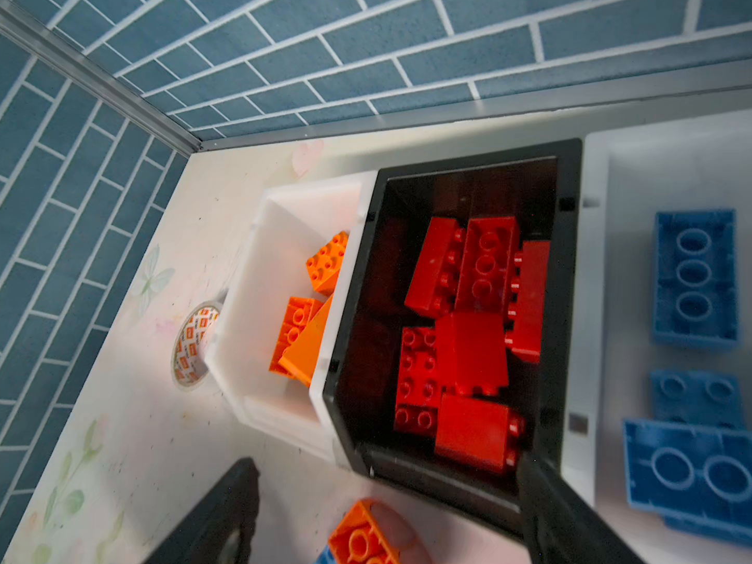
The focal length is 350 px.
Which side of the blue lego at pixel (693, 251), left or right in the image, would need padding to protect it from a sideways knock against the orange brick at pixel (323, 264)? Left
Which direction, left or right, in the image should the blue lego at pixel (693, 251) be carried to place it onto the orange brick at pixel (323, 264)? Left
